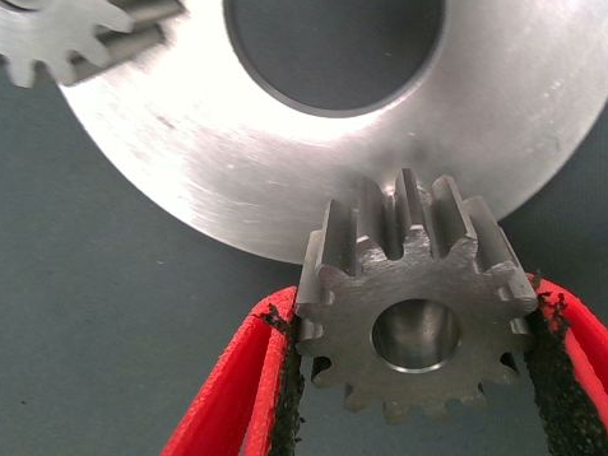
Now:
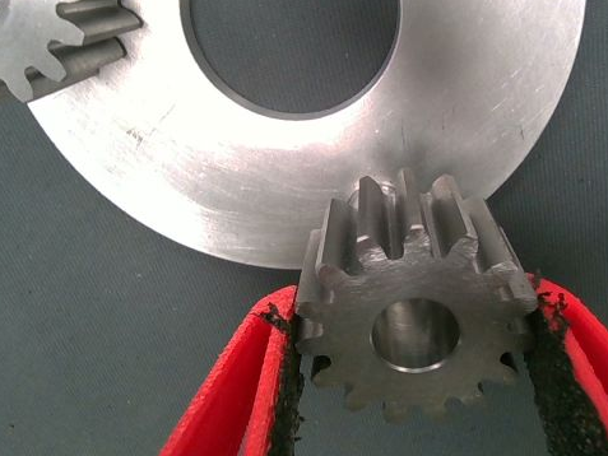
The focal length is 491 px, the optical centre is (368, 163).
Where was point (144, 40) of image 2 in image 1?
[182, 25]
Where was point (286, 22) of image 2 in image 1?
[328, 17]
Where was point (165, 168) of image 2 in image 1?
[195, 158]
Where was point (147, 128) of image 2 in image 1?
[179, 115]
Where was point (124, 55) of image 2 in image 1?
[161, 40]
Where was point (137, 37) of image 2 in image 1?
[175, 22]
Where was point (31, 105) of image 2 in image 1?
[65, 86]
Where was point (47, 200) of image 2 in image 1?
[73, 182]
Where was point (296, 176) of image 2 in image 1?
[327, 174]
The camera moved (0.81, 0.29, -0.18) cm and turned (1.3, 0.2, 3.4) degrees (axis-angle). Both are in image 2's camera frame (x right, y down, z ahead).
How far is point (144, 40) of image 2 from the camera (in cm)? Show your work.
In image 1: (182, 25)
Lens distortion: small
With the camera's turn undone = (182, 25) rotated by (-1.3, -0.2, -3.4) degrees = (174, 48)
Shift in x = 174 − 144 = 30 px
Pixels from centre = 174 − 368 = -194 px
Depth = (focal length × move right − pixels from centre × move ahead) ÷ shift = (491 × 0.81 − (-194) × (-0.18)) ÷ 30 = (397.71 − 34.92) ÷ 30 = 362.79 ÷ 30 = 12.1 cm
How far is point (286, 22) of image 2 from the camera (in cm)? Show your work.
In image 1: (328, 17)
Lens distortion: small
With the camera's turn undone = (328, 17) rotated by (-1.3, -0.2, -3.4) degrees = (318, 32)
Shift in x = 318 − 286 = 32 px
Pixels from centre = 318 − 368 = -50 px
Depth = (focal length × move right − pixels from centre × move ahead) ÷ shift = (491 × 0.81 − (-50) × (-0.18)) ÷ 32 = (397.71 − 9) ÷ 32 = 388.71 ÷ 32 = 12.1 cm
